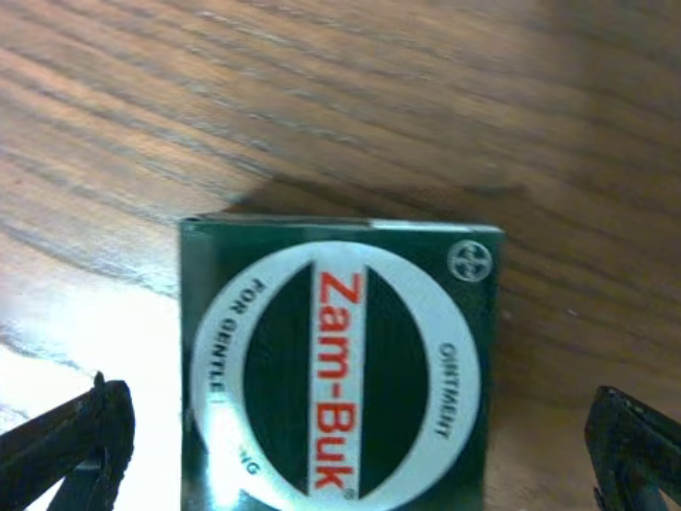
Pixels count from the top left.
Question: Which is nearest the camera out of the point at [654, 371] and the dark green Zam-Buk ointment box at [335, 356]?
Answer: The nearer one is the dark green Zam-Buk ointment box at [335, 356].

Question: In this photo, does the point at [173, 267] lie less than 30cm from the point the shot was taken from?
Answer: yes

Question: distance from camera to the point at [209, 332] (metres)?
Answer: The point at [209, 332] sits about 0.088m away.

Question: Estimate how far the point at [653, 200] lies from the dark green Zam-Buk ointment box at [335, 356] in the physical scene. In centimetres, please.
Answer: About 8.7cm apart.

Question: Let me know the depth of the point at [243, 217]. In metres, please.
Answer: Roughly 0.098m from the viewpoint.

